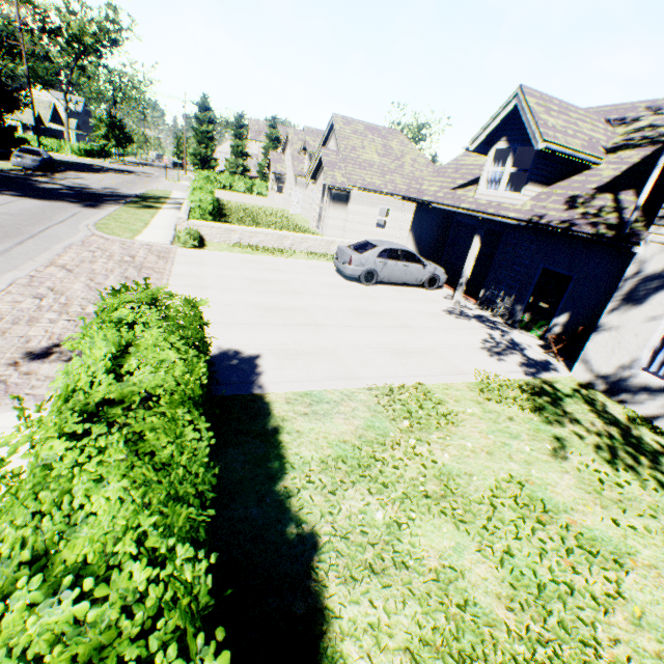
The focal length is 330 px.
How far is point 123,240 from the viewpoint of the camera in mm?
12812

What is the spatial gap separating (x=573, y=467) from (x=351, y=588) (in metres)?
4.36

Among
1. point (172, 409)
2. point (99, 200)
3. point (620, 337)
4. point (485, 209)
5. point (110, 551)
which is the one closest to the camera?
point (110, 551)

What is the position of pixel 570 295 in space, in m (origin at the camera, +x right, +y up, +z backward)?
(7.19, 1.11, -10.02)

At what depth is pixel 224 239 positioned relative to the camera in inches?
612

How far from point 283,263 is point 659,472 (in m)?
12.6

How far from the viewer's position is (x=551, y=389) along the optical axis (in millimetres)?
7812

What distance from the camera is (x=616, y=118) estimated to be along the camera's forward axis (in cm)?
1154

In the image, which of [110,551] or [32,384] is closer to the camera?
[110,551]

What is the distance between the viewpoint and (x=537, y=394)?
7461 mm

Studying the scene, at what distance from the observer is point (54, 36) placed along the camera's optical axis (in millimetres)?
48219

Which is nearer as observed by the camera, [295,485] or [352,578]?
[352,578]

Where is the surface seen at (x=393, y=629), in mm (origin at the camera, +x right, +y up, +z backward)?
(553, -2663, -2975)

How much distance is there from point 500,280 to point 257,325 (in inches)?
358

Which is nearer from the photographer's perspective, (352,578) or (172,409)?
(172,409)

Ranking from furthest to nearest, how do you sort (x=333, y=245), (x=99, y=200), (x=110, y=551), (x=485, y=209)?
1. (x=99, y=200)
2. (x=333, y=245)
3. (x=485, y=209)
4. (x=110, y=551)

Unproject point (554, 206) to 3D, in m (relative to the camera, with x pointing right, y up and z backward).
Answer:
(6.40, 3.60, -9.55)

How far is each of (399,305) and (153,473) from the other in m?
10.3

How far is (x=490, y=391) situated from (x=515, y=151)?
8276 millimetres

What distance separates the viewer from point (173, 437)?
2.30 metres

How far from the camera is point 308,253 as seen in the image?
1673cm

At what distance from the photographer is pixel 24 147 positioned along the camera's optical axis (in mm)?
27156

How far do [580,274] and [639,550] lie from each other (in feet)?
25.9
